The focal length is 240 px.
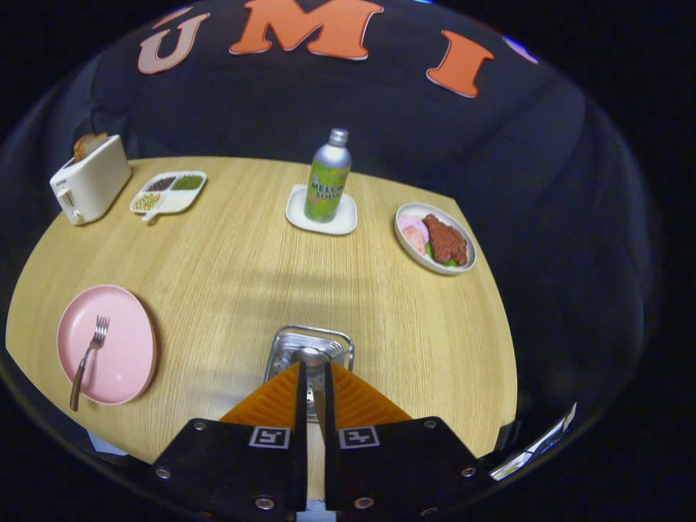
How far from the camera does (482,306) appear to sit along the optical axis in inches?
15.83

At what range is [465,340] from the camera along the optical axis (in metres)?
0.348

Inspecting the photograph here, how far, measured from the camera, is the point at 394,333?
12.96 inches

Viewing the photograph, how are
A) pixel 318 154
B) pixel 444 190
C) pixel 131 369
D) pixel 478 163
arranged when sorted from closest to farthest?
pixel 131 369
pixel 318 154
pixel 478 163
pixel 444 190

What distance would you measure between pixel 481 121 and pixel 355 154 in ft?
1.312

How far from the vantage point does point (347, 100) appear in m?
0.470

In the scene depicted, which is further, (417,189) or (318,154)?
(417,189)

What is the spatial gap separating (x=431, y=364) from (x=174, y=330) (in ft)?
1.222

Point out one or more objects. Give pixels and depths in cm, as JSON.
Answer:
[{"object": "holder", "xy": [310, 348], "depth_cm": 27.4}]

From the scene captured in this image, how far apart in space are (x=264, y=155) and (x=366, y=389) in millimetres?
725

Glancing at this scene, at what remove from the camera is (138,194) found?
0.352 meters

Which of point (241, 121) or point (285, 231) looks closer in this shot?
point (285, 231)

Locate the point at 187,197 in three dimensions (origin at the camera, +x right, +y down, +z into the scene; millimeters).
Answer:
(-319, -154, 386)

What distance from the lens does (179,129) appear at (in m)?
0.503

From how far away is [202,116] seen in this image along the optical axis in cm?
47.8

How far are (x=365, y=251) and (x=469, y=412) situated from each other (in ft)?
1.208

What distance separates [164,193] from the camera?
376 mm

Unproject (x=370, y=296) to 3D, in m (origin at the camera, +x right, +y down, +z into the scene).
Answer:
(0.035, 0.063, 0.360)
